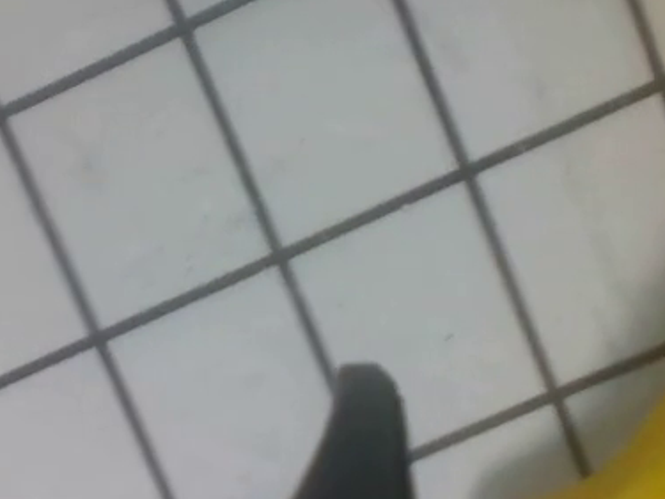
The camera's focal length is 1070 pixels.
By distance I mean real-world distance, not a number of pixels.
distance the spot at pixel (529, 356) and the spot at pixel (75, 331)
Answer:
9.2 centimeters
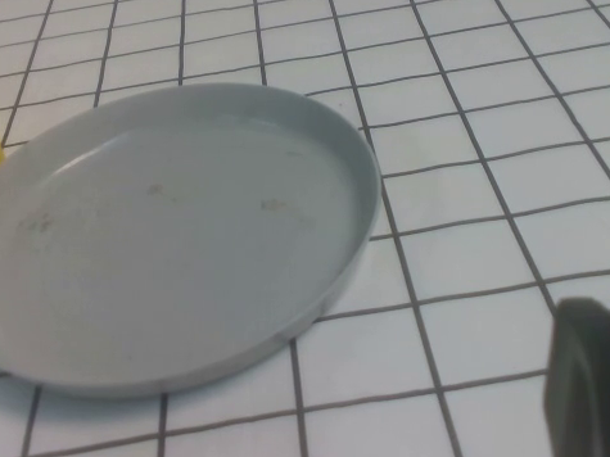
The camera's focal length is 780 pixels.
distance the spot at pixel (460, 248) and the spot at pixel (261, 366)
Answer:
9.6 centimeters
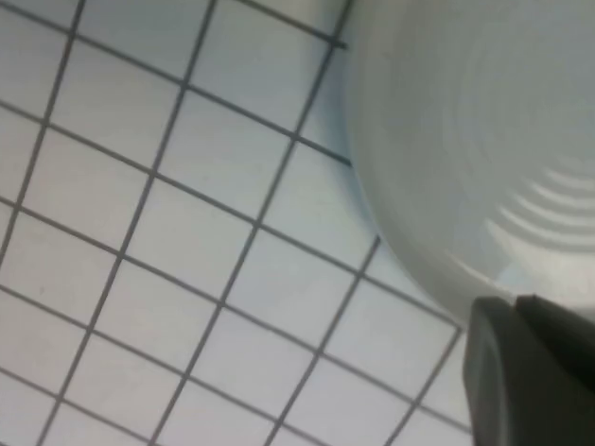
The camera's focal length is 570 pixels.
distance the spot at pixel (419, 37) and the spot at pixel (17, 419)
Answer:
24.8 centimeters
